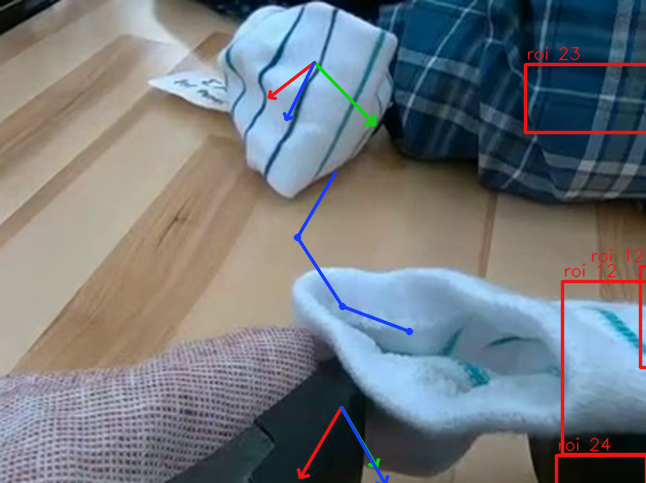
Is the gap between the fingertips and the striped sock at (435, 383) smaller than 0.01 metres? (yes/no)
no
